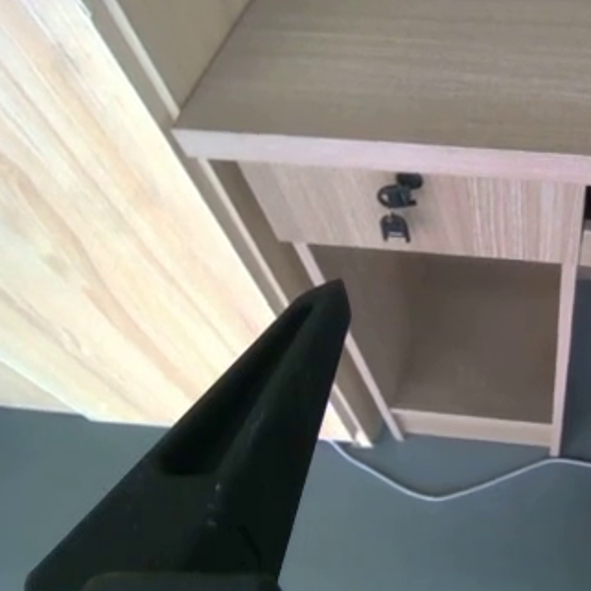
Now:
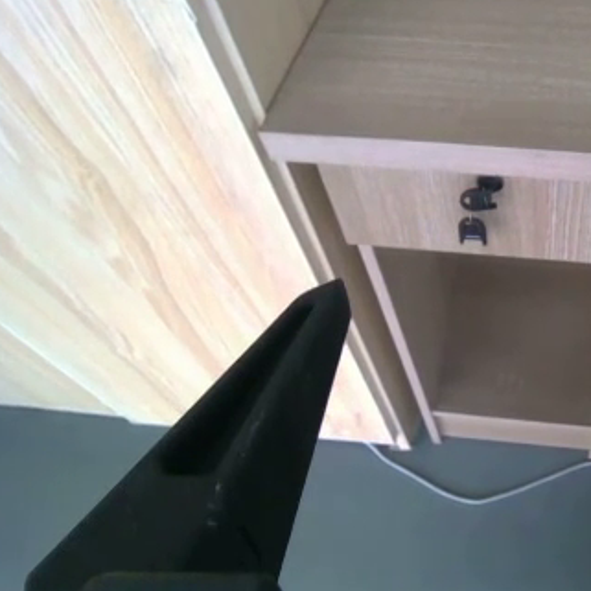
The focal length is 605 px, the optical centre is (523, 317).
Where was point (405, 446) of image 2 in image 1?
[366, 443]
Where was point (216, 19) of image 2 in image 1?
[115, 14]
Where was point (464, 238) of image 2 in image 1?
[388, 235]
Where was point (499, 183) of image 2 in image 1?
[419, 180]
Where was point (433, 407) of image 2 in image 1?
[392, 405]
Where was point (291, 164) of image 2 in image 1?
[213, 162]
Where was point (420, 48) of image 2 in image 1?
[343, 44]
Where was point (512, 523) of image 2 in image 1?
[472, 521]
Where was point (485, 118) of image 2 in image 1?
[400, 114]
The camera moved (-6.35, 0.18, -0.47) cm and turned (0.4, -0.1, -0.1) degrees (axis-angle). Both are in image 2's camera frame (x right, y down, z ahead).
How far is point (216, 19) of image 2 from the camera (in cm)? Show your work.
Same point in image 1: (115, 14)
Lens distortion: small
Without the rotation = (115, 14) rotated by (-0.4, 0.1, 0.1) degrees = (118, 19)
Parallax in x = 118 − 216 = -98 px
Pixels from centre = 118 − 523 = -405 px
Depth = (focal length × move right − pixels from centre × move ahead) / parallax = (605 × (-6.35) − (-405) × (-0.47)) / (-98) = (-3841.75 − 190.35) / (-98) = -4032.1 / (-98) = 41.1 cm
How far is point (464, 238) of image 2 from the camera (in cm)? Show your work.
Same point in image 1: (388, 235)
Lens distortion: small
Without the rotation = (388, 235) rotated by (-0.4, 0.1, 0.1) degrees = (389, 239)
Parallax in x = 389 − 464 = -75 px
Pixels from centre = 389 − 523 = -134 px
Depth = (focal length × move right − pixels from centre × move ahead) / parallax = (605 × (-6.35) − (-134) × (-0.47)) / (-75) = (-3841.75 − 62.98) / (-75) = -3904.73 / (-75) = 52.1 cm
